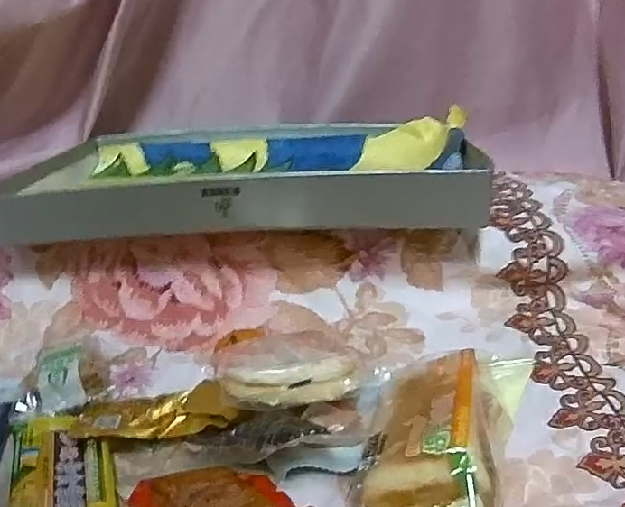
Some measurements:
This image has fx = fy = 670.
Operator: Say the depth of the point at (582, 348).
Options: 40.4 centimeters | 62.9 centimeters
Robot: 40.4 centimeters
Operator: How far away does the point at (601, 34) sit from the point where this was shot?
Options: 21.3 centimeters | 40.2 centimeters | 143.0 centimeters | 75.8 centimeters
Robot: 75.8 centimeters
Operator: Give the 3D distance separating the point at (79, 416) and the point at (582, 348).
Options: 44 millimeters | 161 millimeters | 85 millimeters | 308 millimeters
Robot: 308 millimeters
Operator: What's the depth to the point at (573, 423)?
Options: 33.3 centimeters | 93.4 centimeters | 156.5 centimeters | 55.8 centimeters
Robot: 33.3 centimeters
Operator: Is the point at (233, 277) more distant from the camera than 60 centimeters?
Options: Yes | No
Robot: No
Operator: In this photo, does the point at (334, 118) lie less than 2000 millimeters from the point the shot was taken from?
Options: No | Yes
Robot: Yes
